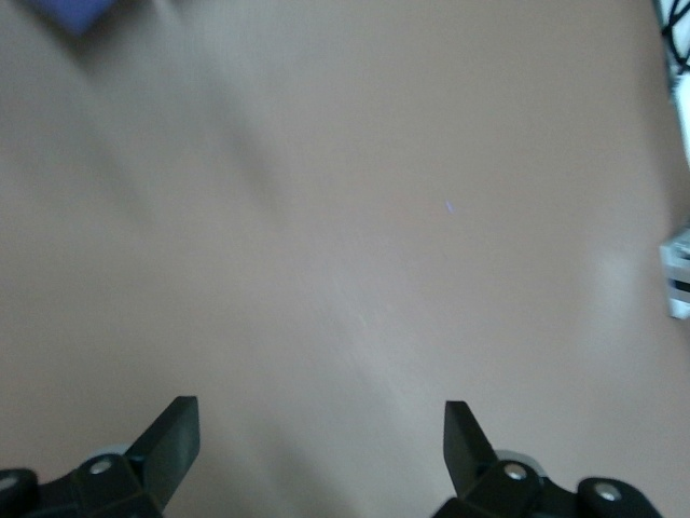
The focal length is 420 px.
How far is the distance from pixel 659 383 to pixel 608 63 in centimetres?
32.0

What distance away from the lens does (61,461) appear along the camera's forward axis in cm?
31.4

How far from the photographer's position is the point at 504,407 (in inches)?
15.40

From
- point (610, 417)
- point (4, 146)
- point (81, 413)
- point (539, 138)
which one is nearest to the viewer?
point (4, 146)

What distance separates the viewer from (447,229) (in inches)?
13.53

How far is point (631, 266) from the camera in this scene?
15.40 inches

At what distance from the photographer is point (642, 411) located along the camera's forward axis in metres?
0.43

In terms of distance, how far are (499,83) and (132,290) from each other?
322 mm

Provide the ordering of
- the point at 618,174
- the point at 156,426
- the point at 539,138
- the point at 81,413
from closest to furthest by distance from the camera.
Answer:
the point at 156,426 < the point at 81,413 < the point at 539,138 < the point at 618,174

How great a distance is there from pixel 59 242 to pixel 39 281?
0.03 metres

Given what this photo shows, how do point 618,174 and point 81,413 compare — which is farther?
point 618,174

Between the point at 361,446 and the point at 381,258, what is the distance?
6.62 inches

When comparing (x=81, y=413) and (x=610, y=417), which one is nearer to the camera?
(x=81, y=413)

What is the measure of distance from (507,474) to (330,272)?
0.777ft

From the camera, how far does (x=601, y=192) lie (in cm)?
36.8

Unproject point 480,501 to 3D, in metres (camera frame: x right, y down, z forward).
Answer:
(0.028, 0.051, 0.089)

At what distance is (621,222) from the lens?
1.245ft

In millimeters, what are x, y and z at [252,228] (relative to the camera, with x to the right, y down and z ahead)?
(-71, -26, 310)

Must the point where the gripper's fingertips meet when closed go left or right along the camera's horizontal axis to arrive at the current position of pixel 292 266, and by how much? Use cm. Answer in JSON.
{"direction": "left", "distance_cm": 3.2}

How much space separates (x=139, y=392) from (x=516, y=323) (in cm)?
32.0

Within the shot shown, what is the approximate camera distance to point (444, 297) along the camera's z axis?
35.5 centimetres

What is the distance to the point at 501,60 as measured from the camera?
0.33 meters

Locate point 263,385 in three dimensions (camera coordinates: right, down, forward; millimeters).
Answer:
(-68, 98, 336)

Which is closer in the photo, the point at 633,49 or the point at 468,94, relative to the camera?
the point at 468,94

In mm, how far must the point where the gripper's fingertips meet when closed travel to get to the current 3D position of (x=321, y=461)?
225

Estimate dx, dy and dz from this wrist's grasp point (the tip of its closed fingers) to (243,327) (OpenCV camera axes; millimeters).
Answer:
(-71, -13, 159)

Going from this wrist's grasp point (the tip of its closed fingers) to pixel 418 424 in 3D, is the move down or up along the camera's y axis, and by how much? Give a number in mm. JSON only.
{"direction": "down", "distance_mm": 82}
